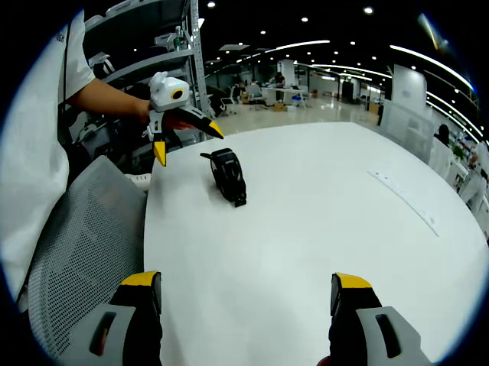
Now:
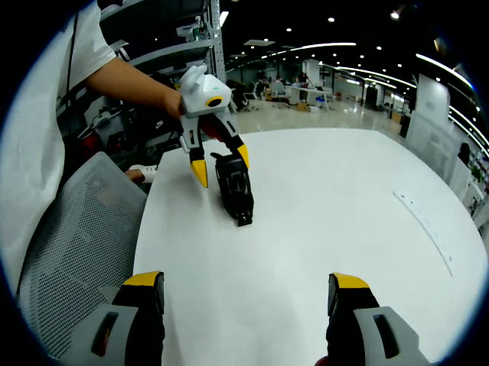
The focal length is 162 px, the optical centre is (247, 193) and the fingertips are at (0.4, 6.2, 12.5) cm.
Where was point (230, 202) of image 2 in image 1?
[226, 188]
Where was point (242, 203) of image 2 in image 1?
[236, 188]
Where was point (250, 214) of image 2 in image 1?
[244, 196]
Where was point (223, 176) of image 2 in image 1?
[218, 166]
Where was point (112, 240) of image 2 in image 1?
[116, 238]
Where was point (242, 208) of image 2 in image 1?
[237, 191]
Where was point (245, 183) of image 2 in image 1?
[238, 170]
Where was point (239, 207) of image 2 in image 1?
[234, 191]
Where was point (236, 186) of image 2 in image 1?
[231, 171]
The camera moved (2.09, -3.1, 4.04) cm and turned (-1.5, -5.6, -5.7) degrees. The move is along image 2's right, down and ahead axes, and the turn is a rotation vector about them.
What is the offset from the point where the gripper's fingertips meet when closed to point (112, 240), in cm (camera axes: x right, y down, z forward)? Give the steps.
In image 1: (116, 238)
Lens distortion: too large to triangulate
Depth ≈ 20.3 cm
Right of the camera ≈ -23.7 cm
Down from the camera ≈ 8.2 cm
Offset = (right, down, depth) − fingertips = (-23.7, 8.2, 20.3) − (0.4, 6.2, 12.5) = (-24.1, 2.0, 7.8) cm
Would closing now pinch that exact spot? no
